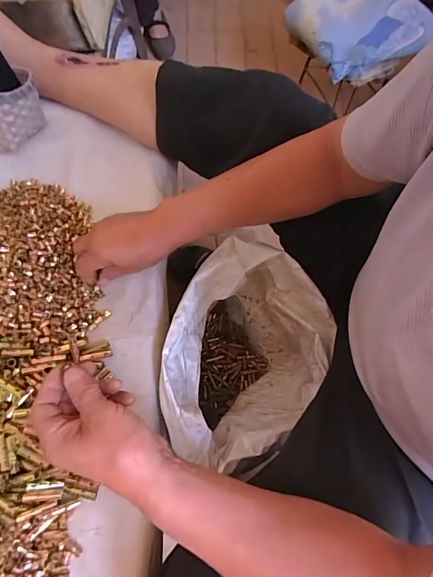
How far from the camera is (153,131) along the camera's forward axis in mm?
539

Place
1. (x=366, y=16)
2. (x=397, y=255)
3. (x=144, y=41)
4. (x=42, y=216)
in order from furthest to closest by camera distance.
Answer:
1. (x=144, y=41)
2. (x=366, y=16)
3. (x=42, y=216)
4. (x=397, y=255)

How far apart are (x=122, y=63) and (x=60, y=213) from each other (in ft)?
0.843

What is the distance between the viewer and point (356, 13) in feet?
3.389

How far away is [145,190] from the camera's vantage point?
0.564m

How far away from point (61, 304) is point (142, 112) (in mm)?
300

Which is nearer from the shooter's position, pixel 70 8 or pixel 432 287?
pixel 432 287

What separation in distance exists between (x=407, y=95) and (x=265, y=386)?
48.6 centimetres

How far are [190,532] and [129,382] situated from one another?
20.8 cm

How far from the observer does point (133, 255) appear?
1.480ft

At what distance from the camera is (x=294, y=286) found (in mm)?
577

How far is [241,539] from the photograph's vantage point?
30.2 cm

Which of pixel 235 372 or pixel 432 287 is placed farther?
pixel 235 372

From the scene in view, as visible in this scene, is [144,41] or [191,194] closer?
[191,194]

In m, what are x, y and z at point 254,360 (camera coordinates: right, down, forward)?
(0.084, 0.156, 0.811)

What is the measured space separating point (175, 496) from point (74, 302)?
0.283 m

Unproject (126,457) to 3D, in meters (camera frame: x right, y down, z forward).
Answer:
(-0.073, 0.137, 0.312)

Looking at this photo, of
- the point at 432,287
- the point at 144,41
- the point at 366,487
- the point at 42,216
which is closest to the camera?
the point at 432,287

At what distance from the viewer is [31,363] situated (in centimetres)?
47.1

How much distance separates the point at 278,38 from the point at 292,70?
6.56 inches

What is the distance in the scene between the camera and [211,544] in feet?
0.992

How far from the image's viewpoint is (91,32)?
77.0 centimetres

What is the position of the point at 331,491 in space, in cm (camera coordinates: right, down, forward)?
(11.9, 20.7, 38.3)
